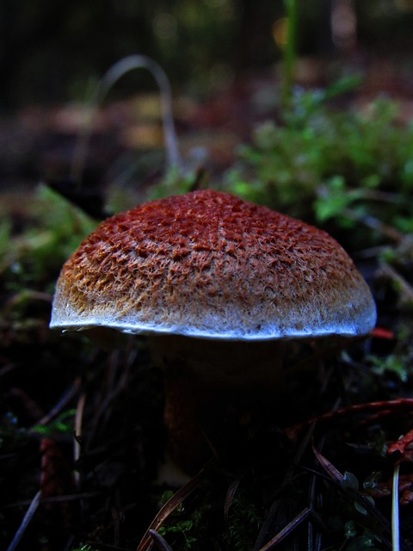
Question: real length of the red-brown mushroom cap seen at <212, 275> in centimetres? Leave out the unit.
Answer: 6.6

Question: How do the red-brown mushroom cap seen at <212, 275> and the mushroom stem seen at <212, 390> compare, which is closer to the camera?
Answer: red-brown mushroom cap

